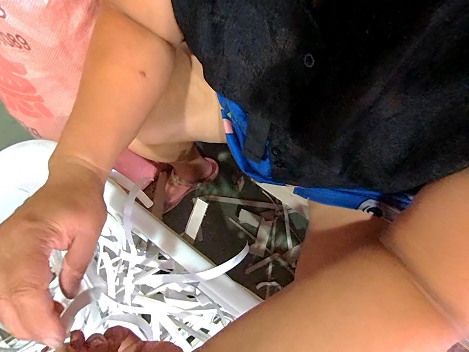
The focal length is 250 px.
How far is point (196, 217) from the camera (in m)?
0.338
